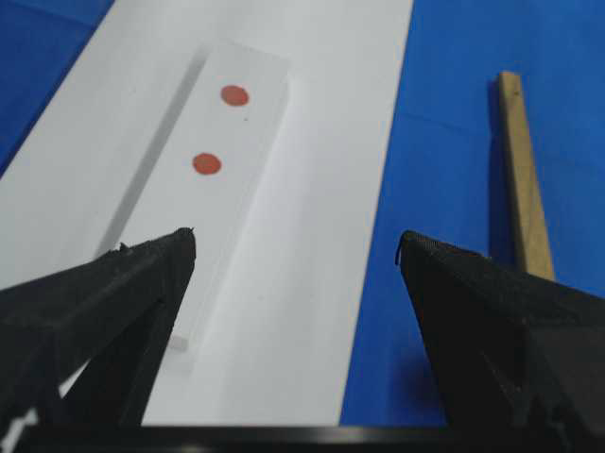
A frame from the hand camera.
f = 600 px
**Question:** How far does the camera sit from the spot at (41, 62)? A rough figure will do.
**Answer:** Estimated at 0.42 m.

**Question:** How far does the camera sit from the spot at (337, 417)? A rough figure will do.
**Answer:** Estimated at 0.32 m.

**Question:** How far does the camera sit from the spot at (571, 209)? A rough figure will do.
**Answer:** Estimated at 0.44 m.

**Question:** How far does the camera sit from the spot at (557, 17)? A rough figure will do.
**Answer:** Estimated at 0.57 m.

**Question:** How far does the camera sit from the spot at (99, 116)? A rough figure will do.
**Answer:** Estimated at 0.40 m.

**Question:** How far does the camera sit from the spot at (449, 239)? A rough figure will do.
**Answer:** Estimated at 0.41 m.

